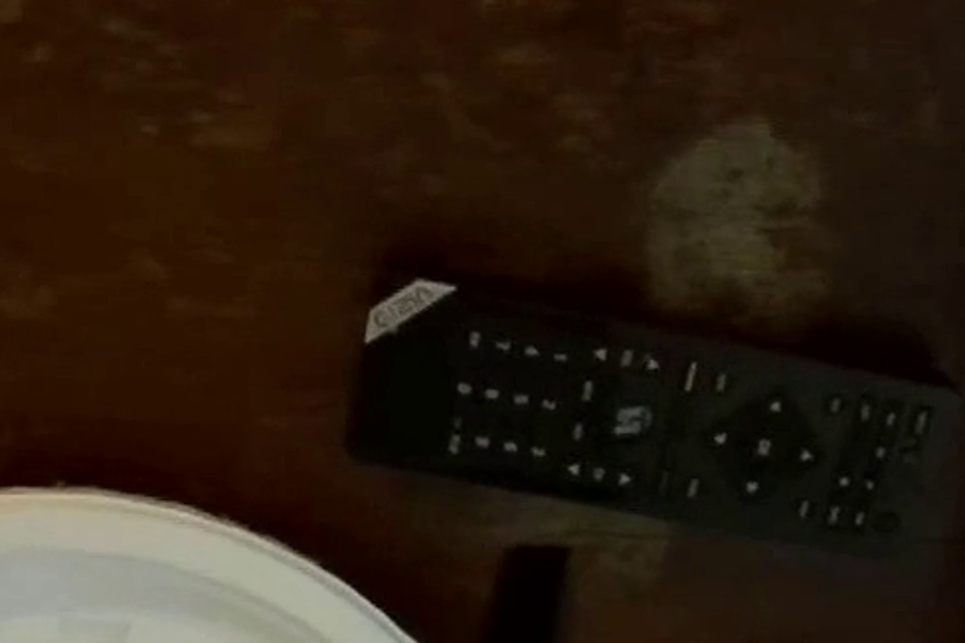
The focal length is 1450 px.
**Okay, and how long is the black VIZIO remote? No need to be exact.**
It's 6 inches long.

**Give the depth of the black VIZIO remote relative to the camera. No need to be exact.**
About 15 inches from the camera.

